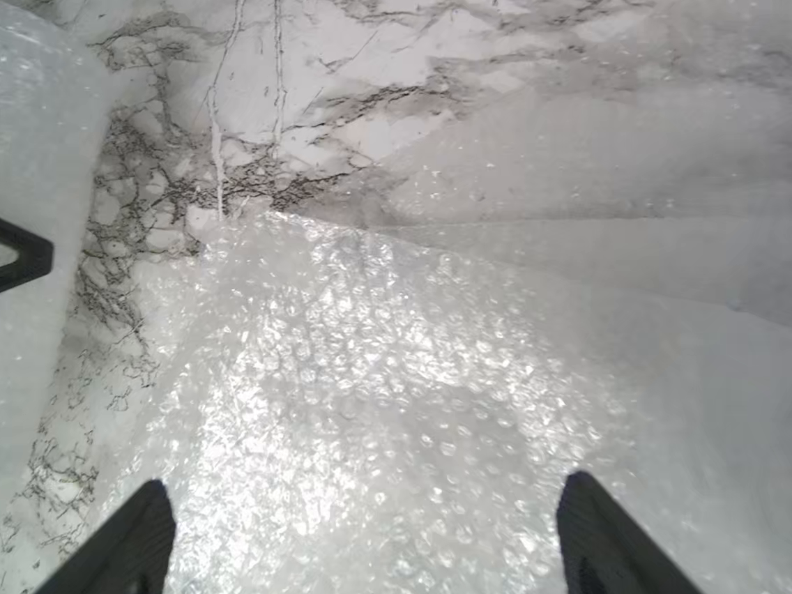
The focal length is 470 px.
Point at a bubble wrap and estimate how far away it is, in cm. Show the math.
Position in the image: (390, 389)
Endpoints: (116, 430), (746, 523)
Span in the image = sqrt((746 - 116)^2 + (523 - 430)^2) = 637 px
Real span ≈ 32.6 cm
Distance = focal length * real span / span in the image = 470 * 32.6 / 637 = 24.1 cm
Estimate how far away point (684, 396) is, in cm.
20.6
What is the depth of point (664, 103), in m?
0.245
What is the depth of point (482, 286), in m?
0.249
